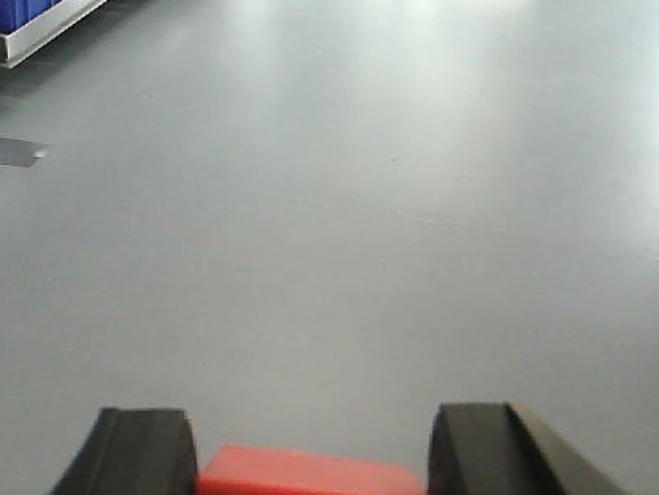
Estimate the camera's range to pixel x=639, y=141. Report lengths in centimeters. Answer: about 221.5 centimeters
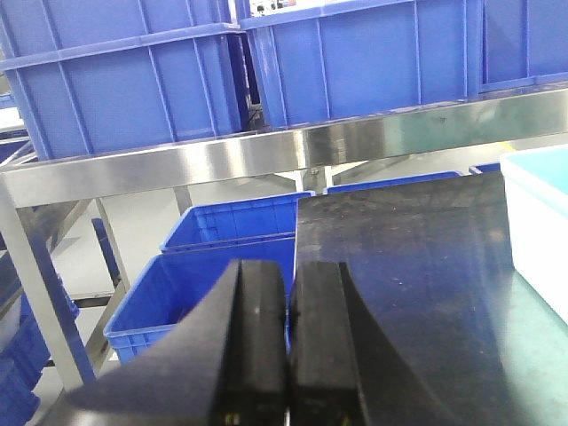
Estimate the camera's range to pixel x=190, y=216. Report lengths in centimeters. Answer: about 140.3 centimeters
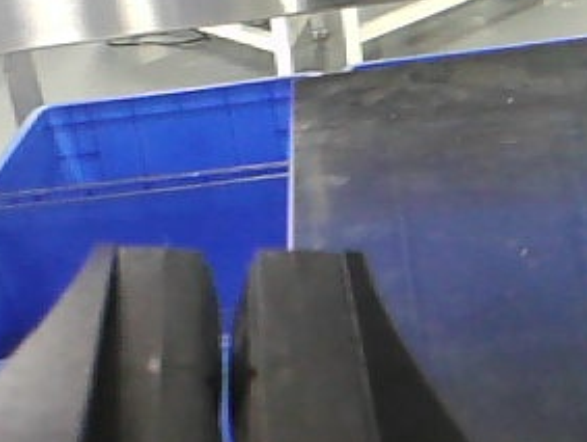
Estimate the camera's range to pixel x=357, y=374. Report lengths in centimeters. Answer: about 9.6 centimeters
